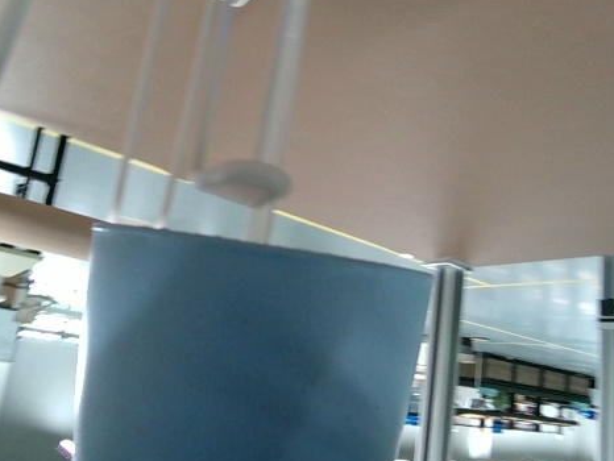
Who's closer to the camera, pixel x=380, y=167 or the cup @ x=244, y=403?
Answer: The cup @ x=244, y=403.
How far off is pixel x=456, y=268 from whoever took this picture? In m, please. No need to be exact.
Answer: 0.80 metres.
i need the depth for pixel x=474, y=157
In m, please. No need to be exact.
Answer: 0.44 metres.
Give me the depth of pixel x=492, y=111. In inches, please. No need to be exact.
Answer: 15 inches.
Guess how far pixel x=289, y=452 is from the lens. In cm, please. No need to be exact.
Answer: 9 centimetres.
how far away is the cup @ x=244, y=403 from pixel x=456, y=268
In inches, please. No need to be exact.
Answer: 30 inches.
